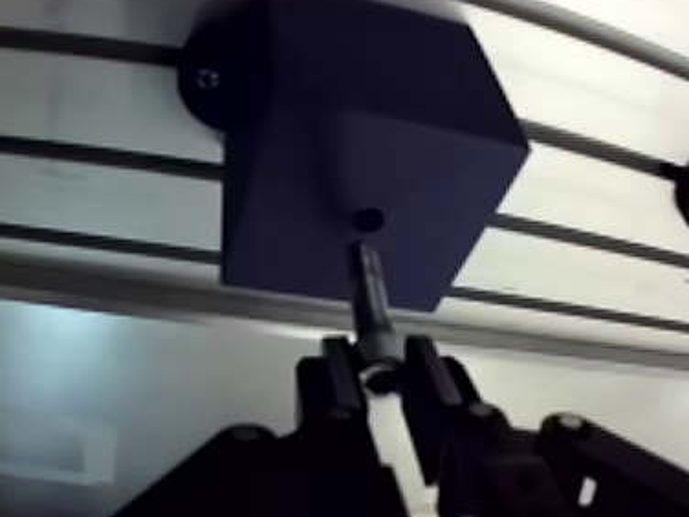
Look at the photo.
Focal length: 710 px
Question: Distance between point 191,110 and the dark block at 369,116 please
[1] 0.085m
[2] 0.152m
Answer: 1

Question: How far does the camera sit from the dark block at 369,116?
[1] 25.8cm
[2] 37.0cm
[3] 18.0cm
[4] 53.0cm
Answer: 3

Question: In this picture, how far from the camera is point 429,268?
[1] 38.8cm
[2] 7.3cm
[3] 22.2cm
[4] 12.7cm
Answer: 3

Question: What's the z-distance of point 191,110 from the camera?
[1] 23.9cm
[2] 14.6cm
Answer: 1

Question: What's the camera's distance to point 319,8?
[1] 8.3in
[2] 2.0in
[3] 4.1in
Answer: 1

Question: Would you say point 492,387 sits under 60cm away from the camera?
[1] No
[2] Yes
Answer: 2

